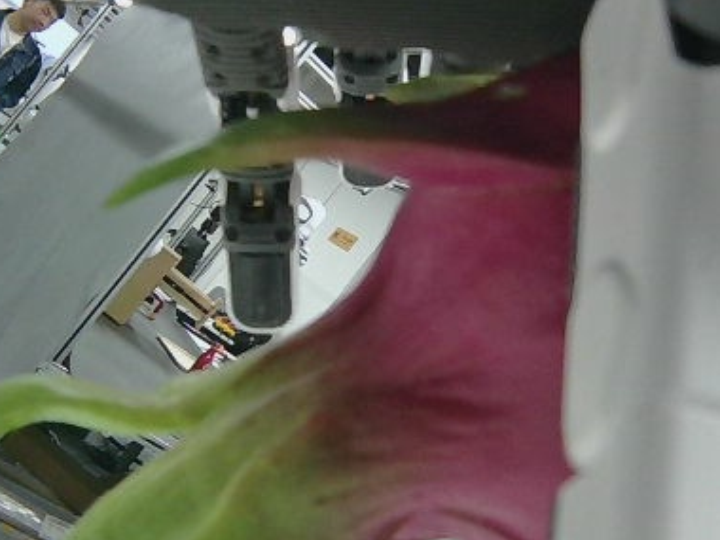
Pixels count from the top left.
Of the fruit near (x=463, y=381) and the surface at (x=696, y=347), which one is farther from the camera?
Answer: fruit near (x=463, y=381)
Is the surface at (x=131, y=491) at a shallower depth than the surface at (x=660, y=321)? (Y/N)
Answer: N
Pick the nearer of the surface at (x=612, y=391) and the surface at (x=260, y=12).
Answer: surface at (x=612, y=391)
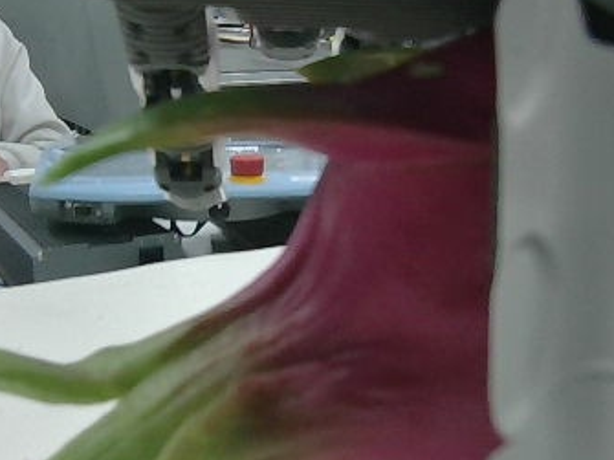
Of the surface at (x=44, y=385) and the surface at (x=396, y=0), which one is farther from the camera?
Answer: surface at (x=44, y=385)
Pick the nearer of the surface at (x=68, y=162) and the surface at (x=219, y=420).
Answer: surface at (x=219, y=420)
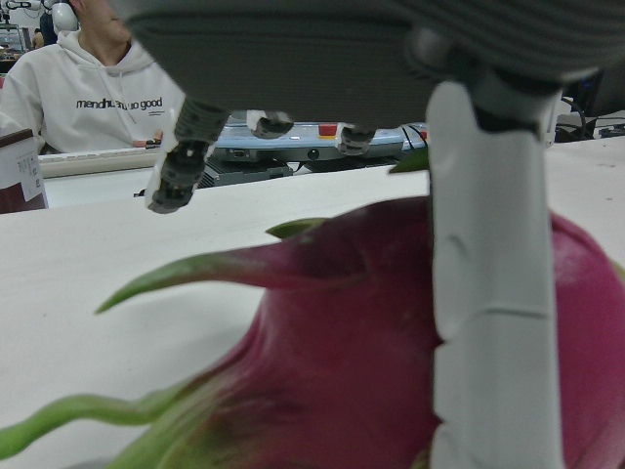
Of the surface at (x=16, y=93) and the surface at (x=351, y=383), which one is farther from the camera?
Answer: surface at (x=16, y=93)
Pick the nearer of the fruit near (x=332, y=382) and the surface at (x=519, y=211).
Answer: surface at (x=519, y=211)
